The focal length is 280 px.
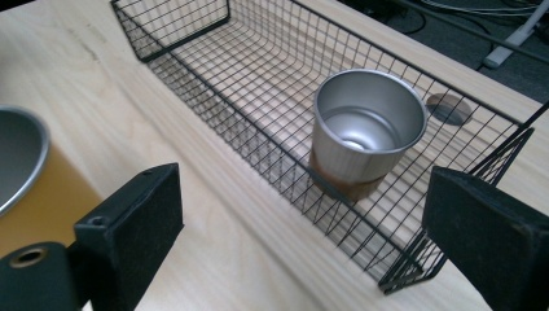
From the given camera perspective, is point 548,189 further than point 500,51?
No

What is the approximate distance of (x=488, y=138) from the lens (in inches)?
11.49

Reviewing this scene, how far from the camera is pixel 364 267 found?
0.219m

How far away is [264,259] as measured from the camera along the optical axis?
0.222 metres

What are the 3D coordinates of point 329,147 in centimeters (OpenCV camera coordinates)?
(3.7, -0.6, 19.1)

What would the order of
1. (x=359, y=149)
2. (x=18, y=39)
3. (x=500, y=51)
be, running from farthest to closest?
(x=500, y=51) > (x=18, y=39) > (x=359, y=149)

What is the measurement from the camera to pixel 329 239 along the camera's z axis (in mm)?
231

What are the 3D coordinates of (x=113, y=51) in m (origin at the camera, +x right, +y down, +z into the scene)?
(-0.211, -0.137, 0.367)

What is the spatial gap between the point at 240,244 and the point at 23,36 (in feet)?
1.374

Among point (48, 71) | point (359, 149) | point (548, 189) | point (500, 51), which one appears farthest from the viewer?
point (500, 51)

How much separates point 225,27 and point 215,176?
234 millimetres

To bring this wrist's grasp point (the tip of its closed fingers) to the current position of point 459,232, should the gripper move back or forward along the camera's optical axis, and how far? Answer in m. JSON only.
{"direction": "back", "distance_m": 0.036}

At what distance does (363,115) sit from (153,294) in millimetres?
218

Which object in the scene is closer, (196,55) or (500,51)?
(196,55)

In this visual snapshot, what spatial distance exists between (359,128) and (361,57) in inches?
6.46

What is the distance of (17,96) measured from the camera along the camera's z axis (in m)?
0.321

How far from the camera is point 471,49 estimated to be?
4.573 feet

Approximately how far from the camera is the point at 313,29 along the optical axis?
0.393 meters

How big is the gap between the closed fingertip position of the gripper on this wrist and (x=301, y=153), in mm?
166

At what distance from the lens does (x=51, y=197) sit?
0.491 ft

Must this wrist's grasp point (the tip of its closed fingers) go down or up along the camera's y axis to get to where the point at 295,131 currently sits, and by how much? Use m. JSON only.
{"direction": "up", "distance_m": 0.031}

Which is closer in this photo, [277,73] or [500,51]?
[277,73]

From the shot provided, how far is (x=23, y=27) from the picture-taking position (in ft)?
1.290

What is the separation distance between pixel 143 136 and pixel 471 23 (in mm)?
1829

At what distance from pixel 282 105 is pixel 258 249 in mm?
158

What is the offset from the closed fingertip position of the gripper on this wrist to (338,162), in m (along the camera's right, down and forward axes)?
(0.036, -0.001, 0.085)

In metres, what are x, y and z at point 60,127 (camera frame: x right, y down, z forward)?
(-0.227, -0.029, 0.296)
